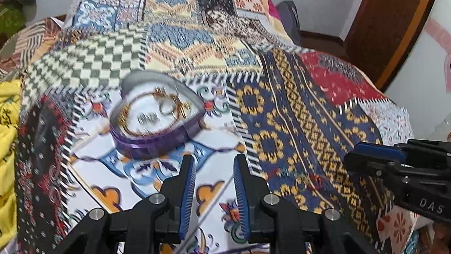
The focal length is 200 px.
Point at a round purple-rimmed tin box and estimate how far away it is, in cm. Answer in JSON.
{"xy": [152, 147], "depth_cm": 18.2}
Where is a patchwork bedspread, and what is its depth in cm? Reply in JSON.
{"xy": [290, 106], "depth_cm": 28.0}
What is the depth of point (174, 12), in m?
0.556
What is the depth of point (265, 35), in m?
0.591
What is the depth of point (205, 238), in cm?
14.3
